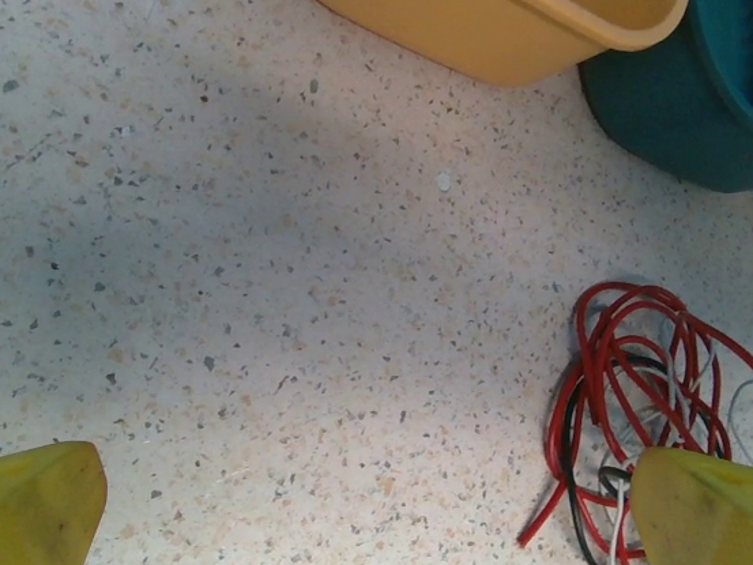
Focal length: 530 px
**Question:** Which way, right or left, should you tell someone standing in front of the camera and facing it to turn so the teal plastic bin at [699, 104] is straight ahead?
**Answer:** left

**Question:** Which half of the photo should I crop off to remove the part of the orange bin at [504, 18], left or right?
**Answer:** right

